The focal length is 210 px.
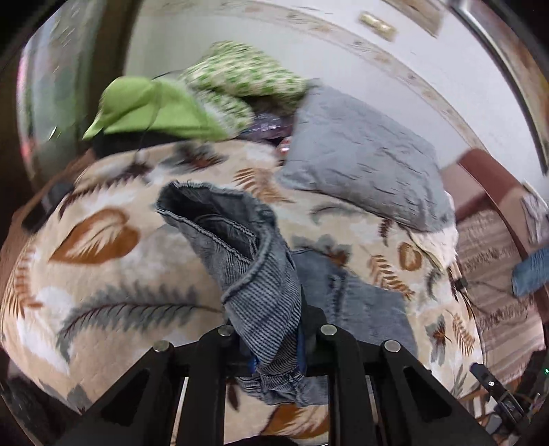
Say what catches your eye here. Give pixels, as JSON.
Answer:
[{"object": "pants", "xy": [261, 295]}]

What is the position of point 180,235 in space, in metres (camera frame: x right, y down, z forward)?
(-0.148, -0.001, 0.313)

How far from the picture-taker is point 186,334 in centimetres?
21.8

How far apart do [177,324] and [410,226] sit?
0.743m

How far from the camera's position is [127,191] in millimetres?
328

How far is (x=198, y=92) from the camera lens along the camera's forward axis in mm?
411

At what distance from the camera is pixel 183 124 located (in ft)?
1.363

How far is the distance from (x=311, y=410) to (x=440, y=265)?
24.38 inches

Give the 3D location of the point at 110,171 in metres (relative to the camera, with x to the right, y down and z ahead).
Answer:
(-0.333, -0.132, 0.321)

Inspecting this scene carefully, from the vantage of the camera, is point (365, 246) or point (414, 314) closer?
point (414, 314)

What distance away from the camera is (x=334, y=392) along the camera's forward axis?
2.01 inches

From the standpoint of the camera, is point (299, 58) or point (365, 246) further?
point (299, 58)

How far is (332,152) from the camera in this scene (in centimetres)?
52.1

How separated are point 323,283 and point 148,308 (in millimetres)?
261

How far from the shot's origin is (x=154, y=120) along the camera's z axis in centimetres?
37.8

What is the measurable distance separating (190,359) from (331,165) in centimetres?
54.2

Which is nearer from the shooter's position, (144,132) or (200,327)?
(200,327)

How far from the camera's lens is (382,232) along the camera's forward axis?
56.7cm
